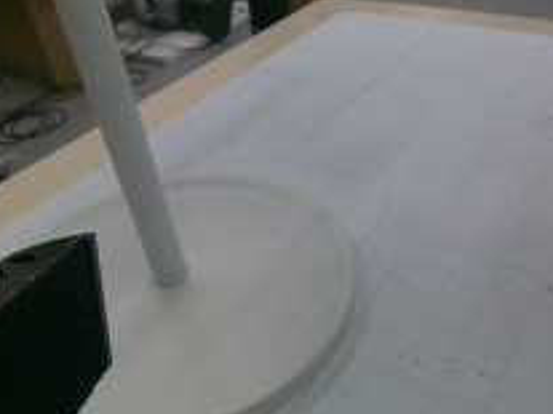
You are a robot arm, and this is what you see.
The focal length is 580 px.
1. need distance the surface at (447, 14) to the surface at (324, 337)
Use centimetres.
53.3
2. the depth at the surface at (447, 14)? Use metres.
0.690
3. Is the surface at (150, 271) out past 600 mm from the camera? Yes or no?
No
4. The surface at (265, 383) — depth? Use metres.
0.268
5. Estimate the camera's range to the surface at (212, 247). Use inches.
14.0
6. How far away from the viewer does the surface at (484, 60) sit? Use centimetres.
56.8
